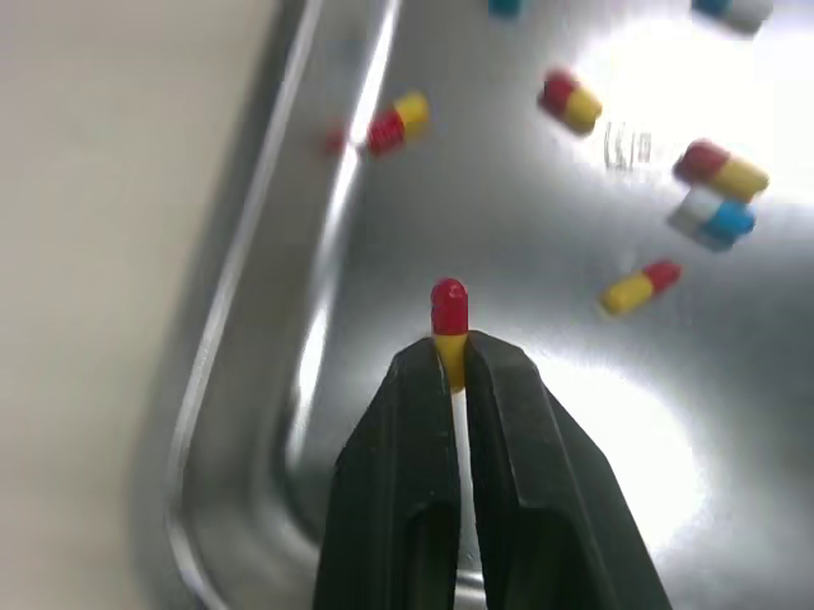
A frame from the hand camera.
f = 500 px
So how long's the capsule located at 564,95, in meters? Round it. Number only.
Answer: 0.02
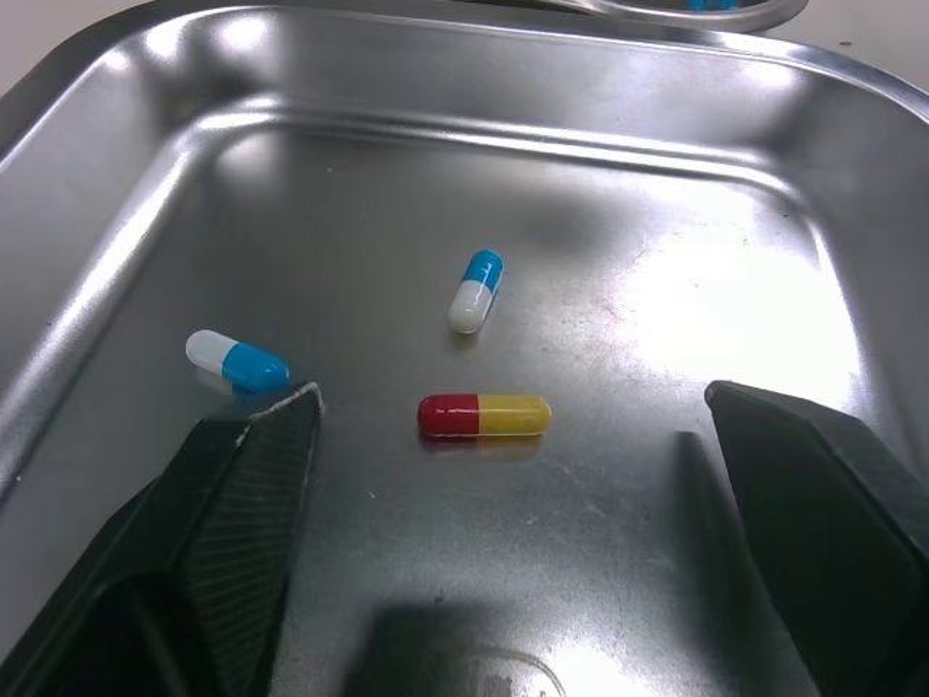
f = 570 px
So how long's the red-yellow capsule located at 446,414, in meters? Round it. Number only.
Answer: 0.02
